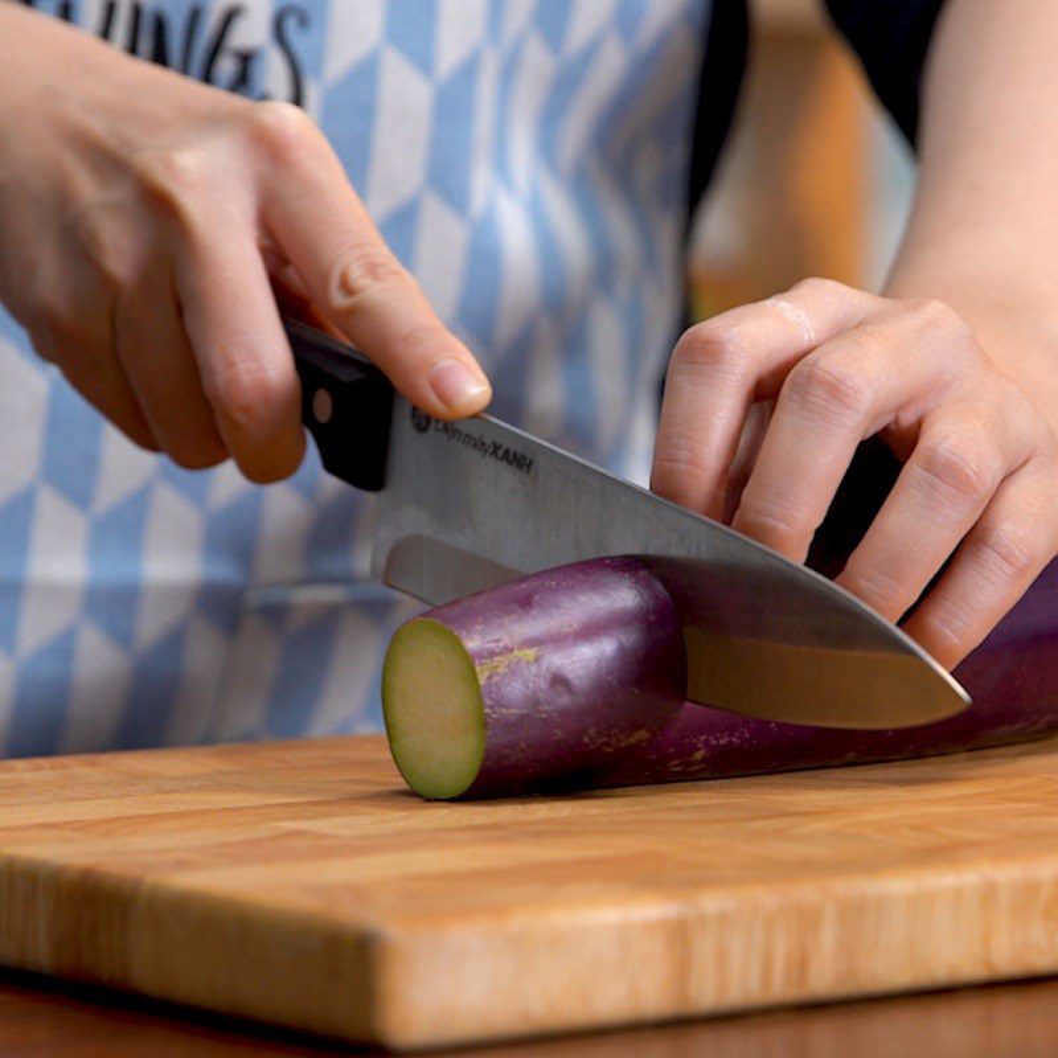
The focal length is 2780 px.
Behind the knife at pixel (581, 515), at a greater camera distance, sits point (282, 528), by 196 millimetres.
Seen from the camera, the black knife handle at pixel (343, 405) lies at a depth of 698 millimetres.
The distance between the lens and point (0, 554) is 799 millimetres.
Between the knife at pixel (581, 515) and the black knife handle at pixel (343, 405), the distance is 83 millimetres.
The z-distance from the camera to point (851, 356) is 625 millimetres.
